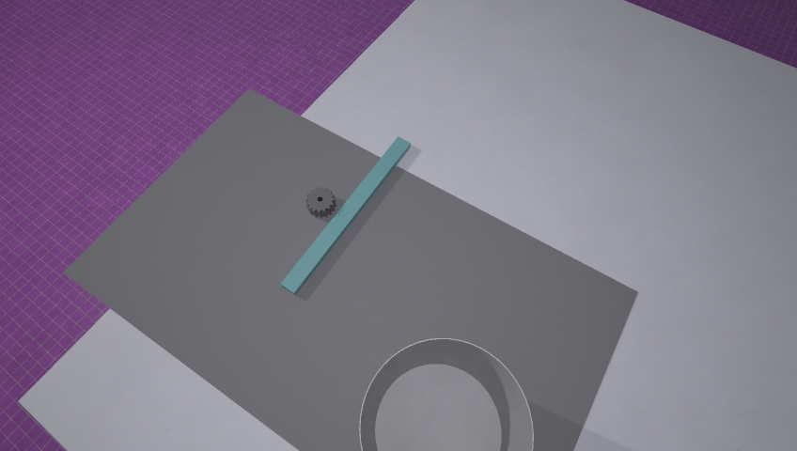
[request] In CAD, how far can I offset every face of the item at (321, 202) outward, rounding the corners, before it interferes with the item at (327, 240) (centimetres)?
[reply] About 0.9 cm
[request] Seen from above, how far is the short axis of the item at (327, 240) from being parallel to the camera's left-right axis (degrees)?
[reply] About 34°
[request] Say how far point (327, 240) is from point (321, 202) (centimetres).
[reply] About 5.8 cm
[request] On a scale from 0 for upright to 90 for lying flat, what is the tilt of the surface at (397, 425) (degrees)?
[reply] About 90°
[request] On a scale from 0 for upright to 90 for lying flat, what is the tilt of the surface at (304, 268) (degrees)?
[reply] About 90°
